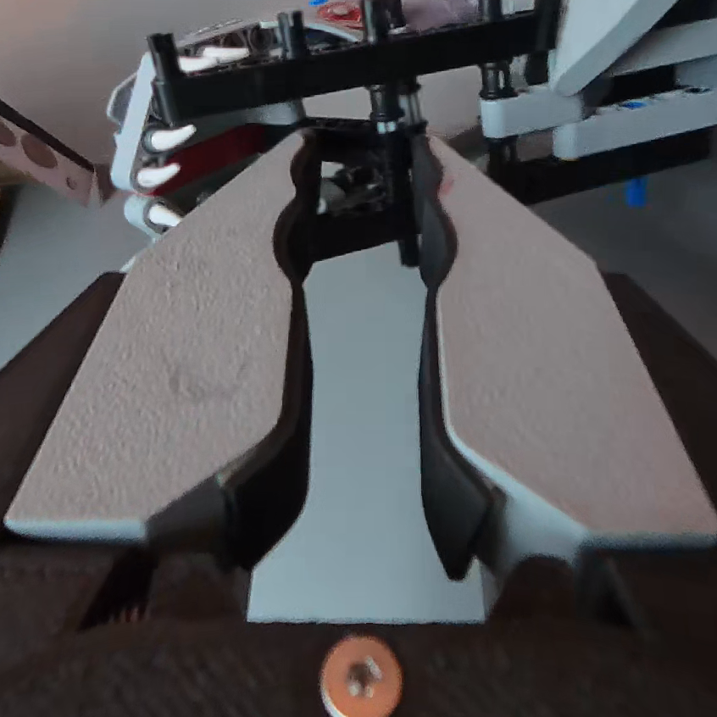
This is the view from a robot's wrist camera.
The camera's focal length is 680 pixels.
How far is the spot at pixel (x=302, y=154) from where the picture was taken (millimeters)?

About 117 millimetres

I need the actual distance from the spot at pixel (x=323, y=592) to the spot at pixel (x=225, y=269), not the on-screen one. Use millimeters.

About 131 millimetres

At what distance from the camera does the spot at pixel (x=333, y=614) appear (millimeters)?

About 201 millimetres

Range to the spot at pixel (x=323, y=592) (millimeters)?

About 203 millimetres

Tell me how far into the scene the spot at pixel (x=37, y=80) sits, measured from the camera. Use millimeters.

About 289 millimetres

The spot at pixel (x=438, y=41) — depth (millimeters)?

About 122 millimetres

